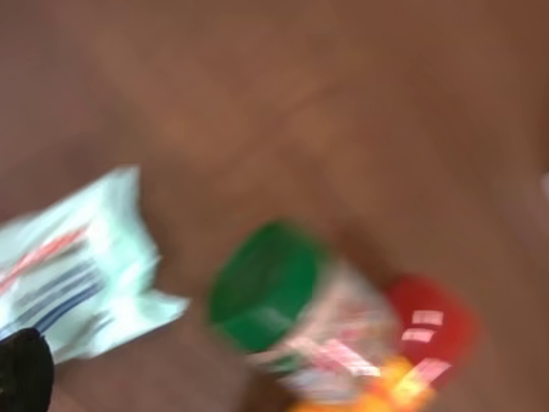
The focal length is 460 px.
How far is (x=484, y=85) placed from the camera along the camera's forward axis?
34.9 centimetres

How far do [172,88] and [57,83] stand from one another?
0.056 m

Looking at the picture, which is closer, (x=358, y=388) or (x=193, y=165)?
(x=358, y=388)

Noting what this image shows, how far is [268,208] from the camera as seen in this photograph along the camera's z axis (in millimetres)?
282

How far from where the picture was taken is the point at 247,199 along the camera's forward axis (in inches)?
10.87

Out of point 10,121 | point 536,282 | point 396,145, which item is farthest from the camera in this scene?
point 536,282

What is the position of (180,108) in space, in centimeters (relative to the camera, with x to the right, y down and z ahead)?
(-5.1, -5.4, 25.8)

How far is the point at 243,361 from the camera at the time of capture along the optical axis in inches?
11.04

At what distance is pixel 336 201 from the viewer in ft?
0.985

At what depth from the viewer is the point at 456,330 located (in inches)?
10.86

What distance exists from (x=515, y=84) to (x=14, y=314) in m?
0.376

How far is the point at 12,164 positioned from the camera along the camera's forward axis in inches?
8.99

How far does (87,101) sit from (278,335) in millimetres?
150

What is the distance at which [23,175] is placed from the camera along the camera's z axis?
0.230 meters

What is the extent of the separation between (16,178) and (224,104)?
4.39 inches

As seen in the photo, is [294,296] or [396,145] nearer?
[294,296]

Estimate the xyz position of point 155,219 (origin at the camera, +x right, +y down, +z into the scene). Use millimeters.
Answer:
(-64, 7, 256)

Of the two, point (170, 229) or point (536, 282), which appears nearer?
point (170, 229)

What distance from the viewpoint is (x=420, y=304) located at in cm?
27.1

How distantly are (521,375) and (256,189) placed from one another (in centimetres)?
29.1

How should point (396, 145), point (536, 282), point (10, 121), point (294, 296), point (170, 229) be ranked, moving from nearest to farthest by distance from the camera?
point (294, 296)
point (10, 121)
point (170, 229)
point (396, 145)
point (536, 282)

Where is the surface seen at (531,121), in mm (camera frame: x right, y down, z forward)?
(218, -72, 371)

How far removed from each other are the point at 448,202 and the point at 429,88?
3.40 inches
